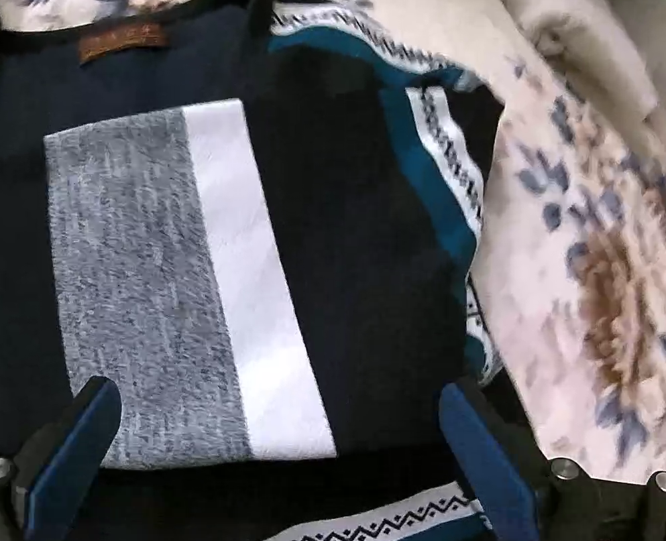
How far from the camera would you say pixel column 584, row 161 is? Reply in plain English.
Close to 34.9 cm.
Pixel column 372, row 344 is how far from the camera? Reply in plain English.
It's roughly 15.9 cm from the lens.
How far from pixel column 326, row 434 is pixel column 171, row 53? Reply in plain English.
~19.9 cm
